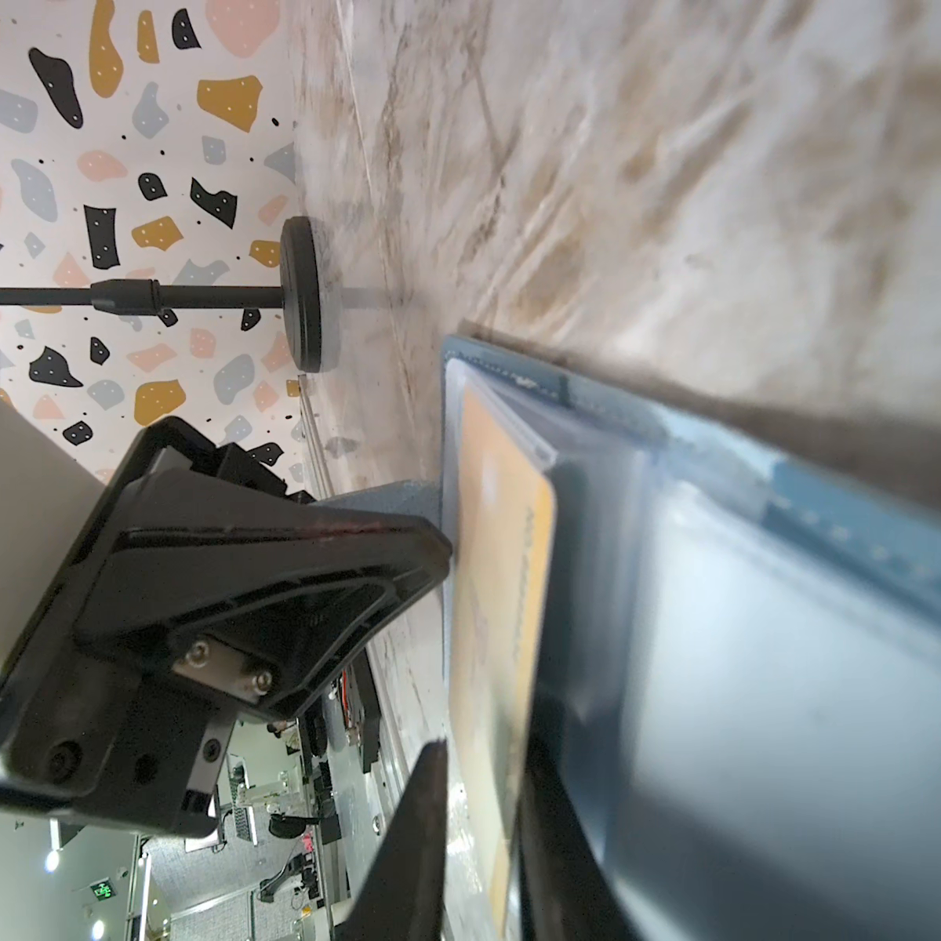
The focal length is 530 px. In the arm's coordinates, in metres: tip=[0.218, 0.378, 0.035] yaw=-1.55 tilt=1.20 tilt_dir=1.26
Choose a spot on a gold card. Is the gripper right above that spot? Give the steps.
Gold card: pixel (506, 495)
Going straight down, the gripper lands at: (491, 766)
Offset right in the image: about 0.002 m
Offset up in the image: about 0.047 m
Image right, in the arm's axes = (cos(yaw), sin(yaw)) = (cos(-1.55), sin(-1.55)) = (0.021, -1.000)
Image up, in the arm's axes = (-sin(yaw), cos(yaw)) = (1.000, 0.021)
Move = offset right * image right + offset up * image up = 0.002 * (0.021, -1.000) + 0.047 * (1.000, 0.021) = (0.047, -0.001) m
Target = tip + move = (0.218, 0.378) + (0.047, -0.001) = (0.265, 0.377) m
Distance to move = sqrt(0.047^2 + (-0.001)^2) = 0.047 m
Lined up (within 0.02 m)? 0.047 >= 0.02, so no
